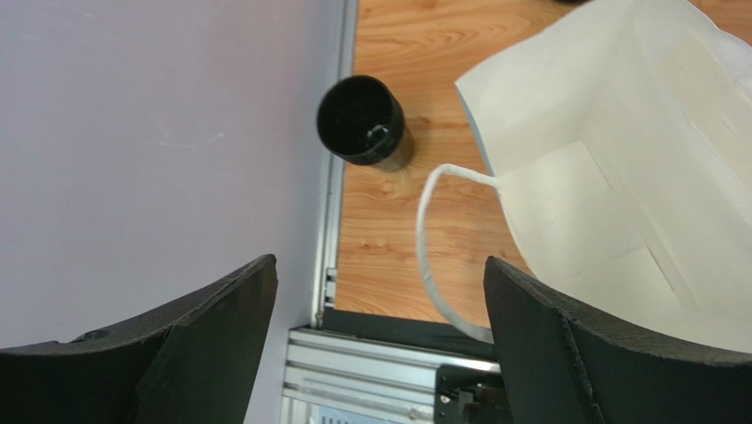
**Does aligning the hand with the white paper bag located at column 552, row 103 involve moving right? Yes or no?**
yes

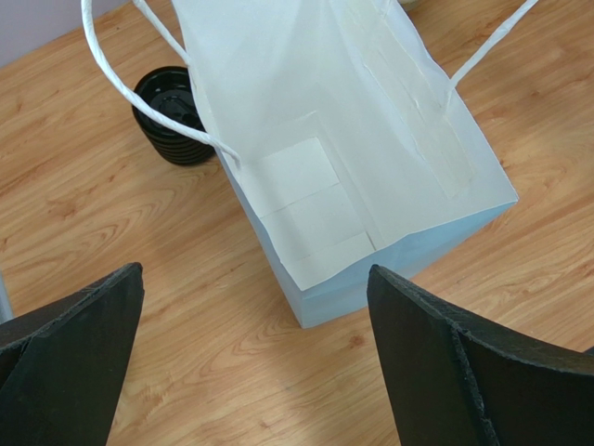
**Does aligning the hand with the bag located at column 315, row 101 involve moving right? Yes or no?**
yes

